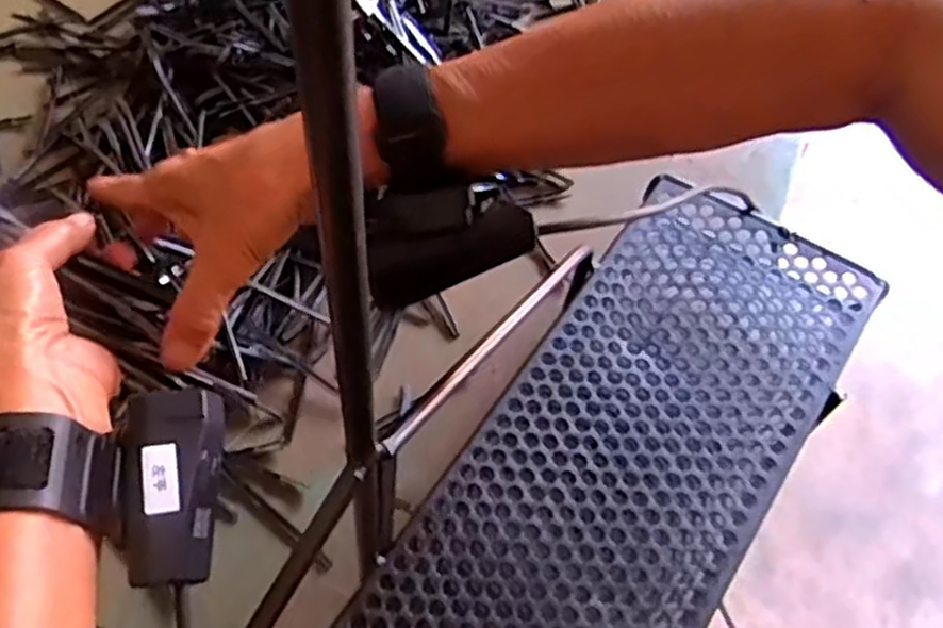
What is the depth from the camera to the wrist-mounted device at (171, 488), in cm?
30.1
